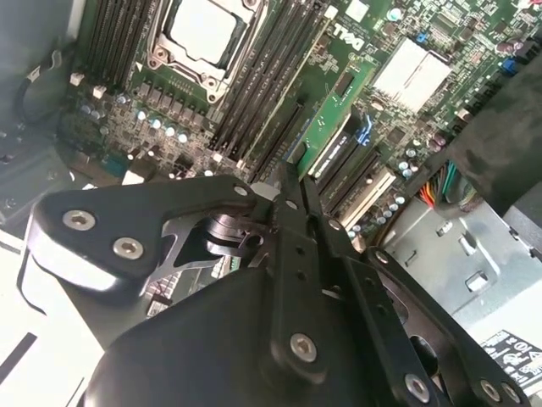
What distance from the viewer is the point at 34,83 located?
0.258 m

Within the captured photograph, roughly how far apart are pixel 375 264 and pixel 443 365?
0.120 ft

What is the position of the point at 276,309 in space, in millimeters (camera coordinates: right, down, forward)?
(1, 23, 72)

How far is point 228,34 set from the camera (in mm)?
258

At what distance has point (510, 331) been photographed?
199 millimetres

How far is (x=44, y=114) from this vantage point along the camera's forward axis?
0.287 meters

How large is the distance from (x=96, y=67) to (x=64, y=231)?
0.268m

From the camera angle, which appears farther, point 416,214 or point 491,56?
point 416,214

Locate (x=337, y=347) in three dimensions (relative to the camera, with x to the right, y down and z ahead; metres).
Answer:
(0.016, 0.034, 0.078)

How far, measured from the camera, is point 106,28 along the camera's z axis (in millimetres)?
270

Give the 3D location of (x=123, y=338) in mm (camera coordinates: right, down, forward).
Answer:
(-26, 25, 60)

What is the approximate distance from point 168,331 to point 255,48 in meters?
0.250

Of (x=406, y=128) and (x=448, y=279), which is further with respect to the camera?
(x=406, y=128)

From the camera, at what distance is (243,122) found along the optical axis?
29.8cm

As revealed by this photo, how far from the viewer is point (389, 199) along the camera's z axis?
32.3 centimetres

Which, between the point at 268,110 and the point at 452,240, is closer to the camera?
the point at 452,240

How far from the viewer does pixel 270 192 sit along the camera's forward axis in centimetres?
13.8

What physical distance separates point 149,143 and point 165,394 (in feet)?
0.971

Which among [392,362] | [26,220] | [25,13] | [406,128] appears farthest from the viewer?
[406,128]

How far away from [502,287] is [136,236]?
0.697ft

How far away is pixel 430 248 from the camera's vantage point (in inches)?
10.67

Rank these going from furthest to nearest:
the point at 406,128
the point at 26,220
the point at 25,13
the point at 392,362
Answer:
the point at 406,128 > the point at 26,220 > the point at 25,13 > the point at 392,362

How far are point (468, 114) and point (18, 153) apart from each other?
35.4cm
